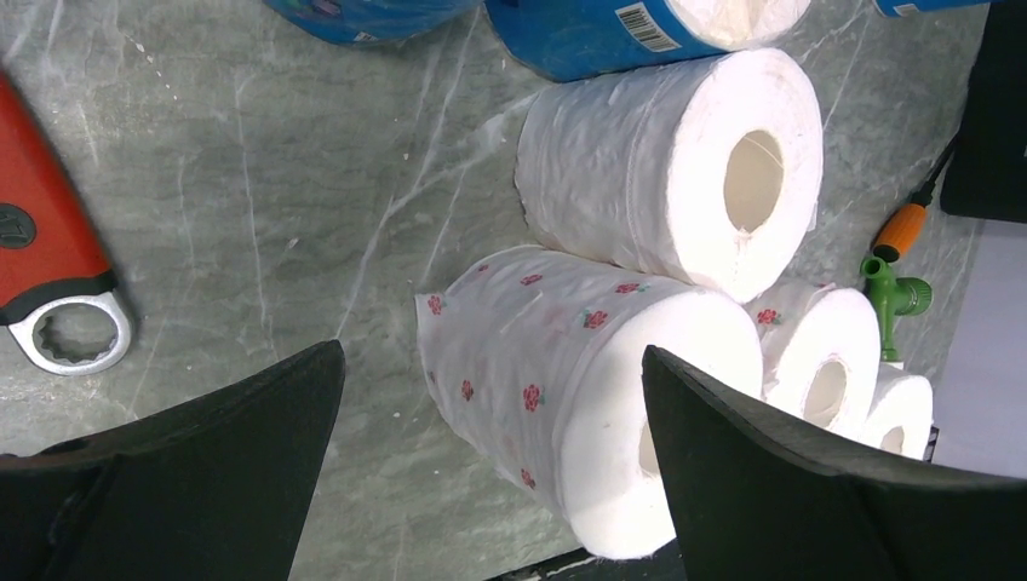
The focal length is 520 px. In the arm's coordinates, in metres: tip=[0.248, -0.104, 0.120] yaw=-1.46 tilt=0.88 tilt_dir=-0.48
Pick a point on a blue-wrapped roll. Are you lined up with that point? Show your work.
Blue-wrapped roll: at (579, 39)
Going straight down, the gripper lands at: (366, 291)
Offset right in the picture: about 0.075 m
Offset up in the picture: about 0.107 m
Picture right, in the arm's axes = (cos(yaw), sin(yaw)) = (cos(-1.46), sin(-1.46)) = (0.111, -0.994)
Picture up, in the arm's axes = (-sin(yaw), cos(yaw)) = (0.994, 0.111)
Move = offset right * picture right + offset up * picture up = 0.075 * (0.111, -0.994) + 0.107 * (0.994, 0.111) = (0.115, -0.063) m
Goal = tip + move = (0.248, -0.104) + (0.115, -0.063) = (0.363, -0.167) m
Distance to move = sqrt(0.115^2 + (-0.063)^2) = 0.131 m
Lined up (within 0.02 m)? 0.131 >= 0.02, so no
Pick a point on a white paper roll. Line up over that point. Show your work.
White paper roll: at (537, 332)
Going straight down, the gripper lands at: (366, 291)
Offset right in the picture: about 0.038 m
Offset up in the picture: about -0.006 m
Picture right, in the arm's axes = (cos(yaw), sin(yaw)) = (cos(-1.46), sin(-1.46)) = (0.111, -0.994)
Picture up, in the arm's axes = (-sin(yaw), cos(yaw)) = (0.994, 0.111)
Move = offset right * picture right + offset up * picture up = 0.038 * (0.111, -0.994) + (-0.006) * (0.994, 0.111) = (-0.002, -0.038) m
Goal = tip + move = (0.248, -0.104) + (-0.002, -0.038) = (0.246, -0.142) m
Distance to move = sqrt((-0.002)^2 + (-0.038)^2) = 0.038 m
Lined up before moving (within 0.02 m)? 0.038 >= 0.02, so no
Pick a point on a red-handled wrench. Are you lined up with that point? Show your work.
Red-handled wrench: at (55, 266)
Going straight down, the gripper lands at: (366, 291)
Offset right in the picture: about -0.106 m
Offset up in the picture: about 0.021 m
Picture right, in the arm's axes = (cos(yaw), sin(yaw)) = (cos(-1.46), sin(-1.46)) = (0.111, -0.994)
Picture up, in the arm's axes = (-sin(yaw), cos(yaw)) = (0.994, 0.111)
Move = offset right * picture right + offset up * picture up = -0.106 * (0.111, -0.994) + 0.021 * (0.994, 0.111) = (0.009, 0.108) m
Goal = tip + move = (0.248, -0.104) + (0.009, 0.108) = (0.257, 0.004) m
Distance to move = sqrt(0.009^2 + 0.108^2) = 0.108 m
Lined up (within 0.02 m)? 0.108 >= 0.02, so no
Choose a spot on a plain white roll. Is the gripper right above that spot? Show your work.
Plain white roll: at (672, 151)
Going straight down, the gripper lands at: (366, 291)
Offset right in the picture: about 0.078 m
Offset up in the picture: about 0.060 m
Picture right, in the arm's axes = (cos(yaw), sin(yaw)) = (cos(-1.46), sin(-1.46)) = (0.111, -0.994)
Picture up, in the arm's axes = (-sin(yaw), cos(yaw)) = (0.994, 0.111)
Move = offset right * picture right + offset up * picture up = 0.078 * (0.111, -0.994) + 0.060 * (0.994, 0.111) = (0.068, -0.071) m
Goal = tip + move = (0.248, -0.104) + (0.068, -0.071) = (0.316, -0.175) m
Distance to move = sqrt(0.068^2 + (-0.071)^2) = 0.098 m
Lined up (within 0.02 m)? 0.098 >= 0.02, so no
